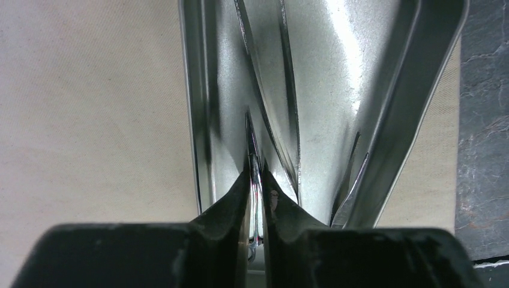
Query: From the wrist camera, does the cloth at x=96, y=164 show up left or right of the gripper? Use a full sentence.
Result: To bring the tool in line with the cloth at x=96, y=164, nudge it left.
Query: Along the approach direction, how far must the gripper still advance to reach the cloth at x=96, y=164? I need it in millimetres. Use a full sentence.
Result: For the fingertips to be even with the cloth at x=96, y=164, the arm must advance 5 millimetres.
